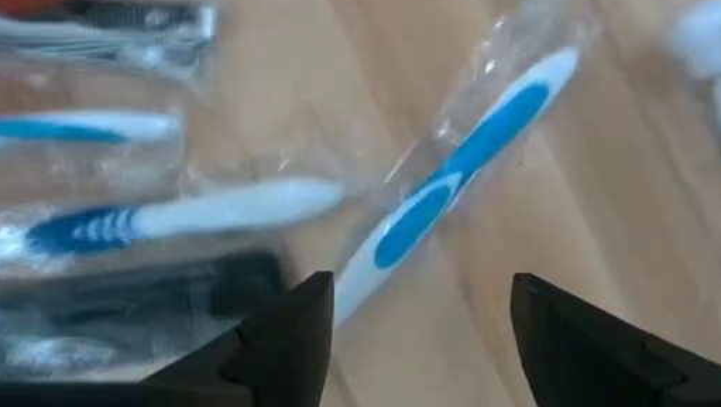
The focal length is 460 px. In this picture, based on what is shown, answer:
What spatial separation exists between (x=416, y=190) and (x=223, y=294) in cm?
6.8

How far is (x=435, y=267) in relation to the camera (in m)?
0.142

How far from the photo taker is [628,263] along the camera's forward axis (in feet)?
0.456

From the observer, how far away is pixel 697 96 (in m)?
0.142

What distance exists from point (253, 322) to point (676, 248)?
132 mm

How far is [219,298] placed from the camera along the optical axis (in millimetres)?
145

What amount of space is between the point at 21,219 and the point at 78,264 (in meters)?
0.024

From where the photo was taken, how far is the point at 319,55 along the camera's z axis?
0.490 feet

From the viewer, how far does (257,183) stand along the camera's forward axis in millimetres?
147

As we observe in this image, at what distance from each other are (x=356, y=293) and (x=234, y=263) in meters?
0.039

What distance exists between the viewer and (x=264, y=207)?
0.144 meters

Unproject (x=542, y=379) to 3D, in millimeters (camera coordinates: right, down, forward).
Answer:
(36, 34, 87)

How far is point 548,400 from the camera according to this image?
0.085 metres

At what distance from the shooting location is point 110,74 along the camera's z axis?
15.1 centimetres

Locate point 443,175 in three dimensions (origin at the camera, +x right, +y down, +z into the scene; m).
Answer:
(0.025, -0.008, 0.136)

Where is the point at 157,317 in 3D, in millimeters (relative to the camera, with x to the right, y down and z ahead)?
(-64, 36, 145)

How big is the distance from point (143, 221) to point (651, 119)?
0.161m

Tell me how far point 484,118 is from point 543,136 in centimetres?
2.1
